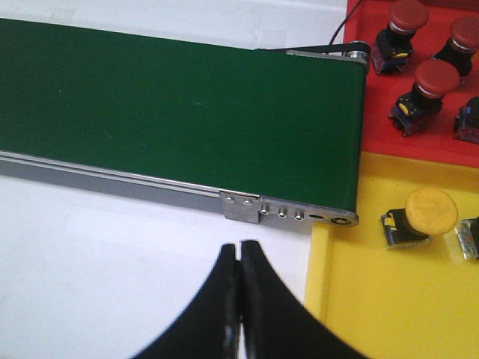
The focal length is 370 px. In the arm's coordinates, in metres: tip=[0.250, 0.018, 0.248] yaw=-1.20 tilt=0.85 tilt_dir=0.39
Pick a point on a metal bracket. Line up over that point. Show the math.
Metal bracket: pixel (240, 206)
Where the gripper would land: (254, 334)
Error right in the picture ≈ -0.008 m
Error up in the picture ≈ 0.099 m
Picture right, in the arm's axes = (cos(yaw), sin(yaw)) = (cos(-1.20), sin(-1.20)) = (0.362, -0.932)
Picture up, in the arm's axes = (-sin(yaw), cos(yaw)) = (0.932, 0.362)
Move = error right · picture right + error up · picture up = -0.008 · (0.362, -0.932) + 0.099 · (0.932, 0.362) = (0.089, 0.043) m
New position = tip + move = (0.250, 0.018) + (0.089, 0.043) = (0.339, 0.061) m
Distance to move = √(0.089² + 0.043²) = 0.099 m
Already lined up (within 0.02 m)? 0.099 ≥ 0.02, so no
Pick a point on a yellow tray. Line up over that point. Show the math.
Yellow tray: pixel (398, 303)
Where the gripper would land: (254, 334)
Error right in the picture ≈ 0.127 m
Error up in the picture ≈ 0.023 m
Picture right, in the arm's axes = (cos(yaw), sin(yaw)) = (cos(-1.20), sin(-1.20)) = (0.362, -0.932)
Picture up, in the arm's axes = (-sin(yaw), cos(yaw)) = (0.932, 0.362)
Move = error right · picture right + error up · picture up = 0.127 · (0.362, -0.932) + 0.023 · (0.932, 0.362) = (0.067, -0.110) m
New position = tip + move = (0.250, 0.018) + (0.067, -0.110) = (0.317, -0.092) m
Distance to move = √(0.067² + (-0.110)²) = 0.129 m
Already lined up (within 0.02 m)? 0.129 ≥ 0.02, so no
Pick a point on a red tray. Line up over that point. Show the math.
Red tray: pixel (435, 143)
Where the gripper would land: (254, 334)
Error right in the picture ≈ 0.195 m
Error up in the picture ≈ 0.178 m
Picture right, in the arm's axes = (cos(yaw), sin(yaw)) = (cos(-1.20), sin(-1.20)) = (0.362, -0.932)
Picture up, in the arm's axes = (-sin(yaw), cos(yaw)) = (0.932, 0.362)
Move = error right · picture right + error up · picture up = 0.195 · (0.362, -0.932) + 0.178 · (0.932, 0.362) = (0.236, -0.117) m
New position = tip + move = (0.250, 0.018) + (0.236, -0.117) = (0.486, -0.099) m
Distance to move = √(0.236² + (-0.117)²) = 0.263 m
Already lined up (within 0.02 m)? 0.263 ≥ 0.02, so no
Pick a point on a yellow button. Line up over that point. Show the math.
Yellow button: pixel (431, 211)
Where the gripper would land: (254, 334)
Error right in the picture ≈ 0.137 m
Error up in the picture ≈ 0.077 m
Picture right, in the arm's axes = (cos(yaw), sin(yaw)) = (cos(-1.20), sin(-1.20)) = (0.362, -0.932)
Picture up, in the arm's axes = (-sin(yaw), cos(yaw)) = (0.932, 0.362)
Move = error right · picture right + error up · picture up = 0.137 · (0.362, -0.932) + 0.077 · (0.932, 0.362) = (0.121, -0.100) m
New position = tip + move = (0.250, 0.018) + (0.121, -0.100) = (0.371, -0.082) m
Distance to move = √(0.121² + (-0.100)²) = 0.157 m
Already lined up (within 0.02 m)? 0.157 ≥ 0.02, so no
